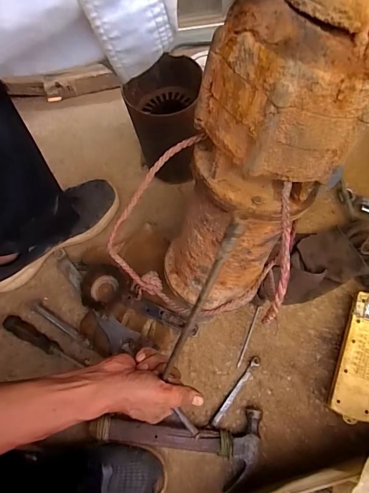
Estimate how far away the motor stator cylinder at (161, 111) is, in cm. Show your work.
Endpoints: (173, 55), (161, 181)
Physical span: about 22.6 cm
Span in pixels = sqrt((173 - 161)^2 + (181 - 55)^2) = 127 px
Focal length: about 350 px
Depth = focal length * physical span / span in pixels = 350 * 22.6 / 127 = 62.3 cm
